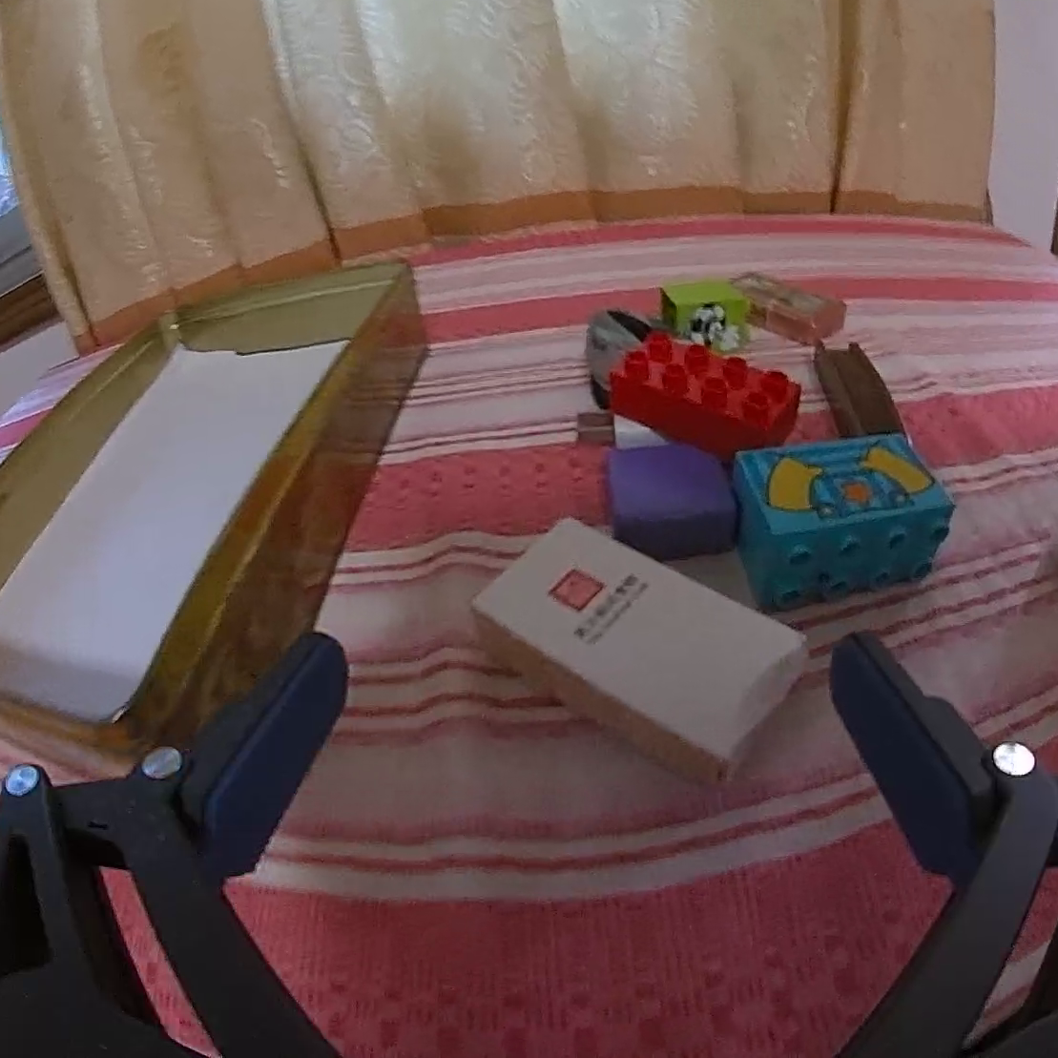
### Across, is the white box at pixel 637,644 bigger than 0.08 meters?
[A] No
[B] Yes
A

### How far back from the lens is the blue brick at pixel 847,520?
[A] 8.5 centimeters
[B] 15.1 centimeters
B

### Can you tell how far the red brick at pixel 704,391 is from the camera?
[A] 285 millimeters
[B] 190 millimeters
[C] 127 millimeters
B

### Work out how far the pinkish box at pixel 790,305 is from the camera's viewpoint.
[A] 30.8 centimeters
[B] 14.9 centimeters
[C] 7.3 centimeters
A

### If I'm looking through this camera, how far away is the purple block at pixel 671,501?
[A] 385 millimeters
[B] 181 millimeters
B

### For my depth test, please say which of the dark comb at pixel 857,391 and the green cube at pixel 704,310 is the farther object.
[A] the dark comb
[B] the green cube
B

